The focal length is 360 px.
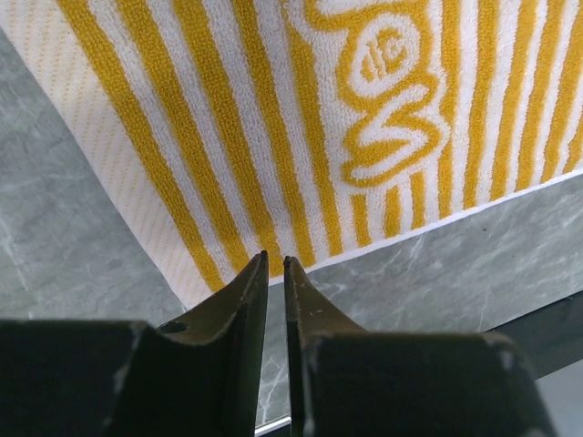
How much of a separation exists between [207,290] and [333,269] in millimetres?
70

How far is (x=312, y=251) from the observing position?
18.6cm

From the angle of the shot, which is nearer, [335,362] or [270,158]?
[335,362]

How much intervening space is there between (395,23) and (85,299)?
17.9 cm

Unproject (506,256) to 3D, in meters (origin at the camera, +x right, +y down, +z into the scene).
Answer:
(0.145, 0.024, 0.237)

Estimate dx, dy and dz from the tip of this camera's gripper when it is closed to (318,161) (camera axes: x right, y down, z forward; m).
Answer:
(0.018, -0.044, 0.007)

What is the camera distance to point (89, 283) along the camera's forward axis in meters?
0.16

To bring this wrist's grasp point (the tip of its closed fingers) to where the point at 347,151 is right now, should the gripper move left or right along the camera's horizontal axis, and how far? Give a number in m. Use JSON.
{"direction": "right", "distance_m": 0.031}

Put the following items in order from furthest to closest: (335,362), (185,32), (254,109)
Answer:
(254,109), (185,32), (335,362)

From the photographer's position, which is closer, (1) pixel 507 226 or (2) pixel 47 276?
(2) pixel 47 276

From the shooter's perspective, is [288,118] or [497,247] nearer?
[288,118]

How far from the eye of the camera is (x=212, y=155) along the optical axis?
14.2 cm

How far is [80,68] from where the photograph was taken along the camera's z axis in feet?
0.38

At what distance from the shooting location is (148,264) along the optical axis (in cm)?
16.5

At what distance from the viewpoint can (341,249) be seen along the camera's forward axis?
0.19 meters

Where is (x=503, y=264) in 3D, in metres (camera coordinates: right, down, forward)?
(0.145, 0.030, 0.241)

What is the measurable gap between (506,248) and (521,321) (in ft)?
0.33

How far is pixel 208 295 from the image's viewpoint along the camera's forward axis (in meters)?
0.18

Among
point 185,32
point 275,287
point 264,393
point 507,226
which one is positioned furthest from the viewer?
point 264,393

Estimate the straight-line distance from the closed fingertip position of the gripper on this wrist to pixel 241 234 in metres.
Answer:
0.03

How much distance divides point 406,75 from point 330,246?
0.09 metres

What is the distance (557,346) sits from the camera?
0.33 metres

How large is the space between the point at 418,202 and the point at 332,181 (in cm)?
5.3

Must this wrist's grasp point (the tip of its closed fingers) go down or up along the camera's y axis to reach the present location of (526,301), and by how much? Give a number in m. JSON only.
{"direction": "down", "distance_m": 0.046}

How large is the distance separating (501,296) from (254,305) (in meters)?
0.23

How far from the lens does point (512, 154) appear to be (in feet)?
0.61

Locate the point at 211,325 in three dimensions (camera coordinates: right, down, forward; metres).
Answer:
(-0.017, 0.023, 0.077)
